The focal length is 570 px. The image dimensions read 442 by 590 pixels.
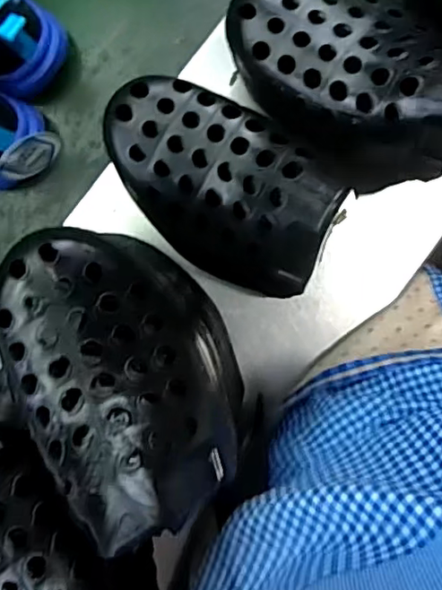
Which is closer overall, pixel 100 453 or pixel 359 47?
pixel 100 453

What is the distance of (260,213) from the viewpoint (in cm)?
30.8

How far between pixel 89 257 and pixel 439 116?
18.6 cm

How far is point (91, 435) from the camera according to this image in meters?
0.261

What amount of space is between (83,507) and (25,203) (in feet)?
0.932

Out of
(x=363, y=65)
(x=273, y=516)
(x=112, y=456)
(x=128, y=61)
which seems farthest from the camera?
(x=128, y=61)

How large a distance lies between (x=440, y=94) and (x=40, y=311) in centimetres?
21.8

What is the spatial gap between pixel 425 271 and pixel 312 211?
0.662ft

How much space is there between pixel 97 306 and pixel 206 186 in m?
0.093

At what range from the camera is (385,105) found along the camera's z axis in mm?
284

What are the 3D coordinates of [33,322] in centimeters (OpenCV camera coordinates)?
(-8.6, 0.9, 27.1)

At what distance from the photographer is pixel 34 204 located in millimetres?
467

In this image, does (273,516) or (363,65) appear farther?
(273,516)

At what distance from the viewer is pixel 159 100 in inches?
12.50

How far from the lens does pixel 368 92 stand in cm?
28.5

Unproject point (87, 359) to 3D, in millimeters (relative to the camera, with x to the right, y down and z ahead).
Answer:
(-61, 26, 272)

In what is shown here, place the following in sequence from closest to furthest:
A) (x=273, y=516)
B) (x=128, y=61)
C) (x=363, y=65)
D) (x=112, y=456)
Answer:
1. (x=112, y=456)
2. (x=363, y=65)
3. (x=273, y=516)
4. (x=128, y=61)

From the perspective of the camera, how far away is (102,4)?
0.447m

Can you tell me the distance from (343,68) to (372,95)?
0.074ft

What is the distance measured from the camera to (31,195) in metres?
0.465

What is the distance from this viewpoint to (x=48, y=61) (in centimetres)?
42.5

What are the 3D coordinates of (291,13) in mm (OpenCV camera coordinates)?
(40, -159, 298)
